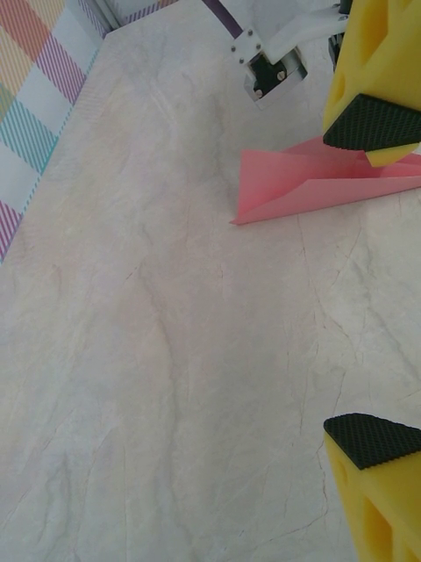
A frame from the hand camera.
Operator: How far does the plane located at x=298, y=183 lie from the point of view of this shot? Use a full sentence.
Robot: The plane located at x=298, y=183 appears at a camera distance of 328 mm.
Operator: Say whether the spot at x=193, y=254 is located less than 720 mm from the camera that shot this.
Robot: yes
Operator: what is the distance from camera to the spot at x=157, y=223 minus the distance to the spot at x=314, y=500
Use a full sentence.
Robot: The range offset of the spot at x=157, y=223 beyond the spot at x=314, y=500 is 180 mm.
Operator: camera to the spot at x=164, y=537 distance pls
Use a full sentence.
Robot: The spot at x=164, y=537 is at a depth of 257 mm.
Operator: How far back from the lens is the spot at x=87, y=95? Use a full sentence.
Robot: The depth of the spot at x=87, y=95 is 644 mm.
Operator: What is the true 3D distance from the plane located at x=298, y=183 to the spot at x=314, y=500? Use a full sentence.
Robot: The segment joining the plane located at x=298, y=183 and the spot at x=314, y=500 has a length of 261 mm.
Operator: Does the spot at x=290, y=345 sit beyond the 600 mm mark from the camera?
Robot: no
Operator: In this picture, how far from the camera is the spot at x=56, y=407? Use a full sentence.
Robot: The distance from the camera to the spot at x=56, y=407 is 354 mm.
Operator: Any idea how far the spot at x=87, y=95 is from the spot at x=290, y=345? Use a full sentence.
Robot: The estimated distance from the spot at x=290, y=345 to the spot at x=87, y=95 is 623 mm.
